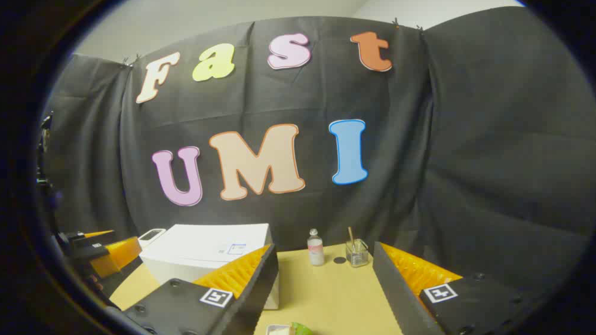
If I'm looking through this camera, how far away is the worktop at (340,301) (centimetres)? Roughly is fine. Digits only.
47

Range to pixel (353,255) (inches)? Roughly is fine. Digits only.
26

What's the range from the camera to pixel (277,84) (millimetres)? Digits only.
731

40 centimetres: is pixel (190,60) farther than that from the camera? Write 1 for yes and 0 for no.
1

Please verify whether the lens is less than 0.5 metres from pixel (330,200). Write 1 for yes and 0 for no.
0

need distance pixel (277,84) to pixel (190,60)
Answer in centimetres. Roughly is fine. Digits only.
50

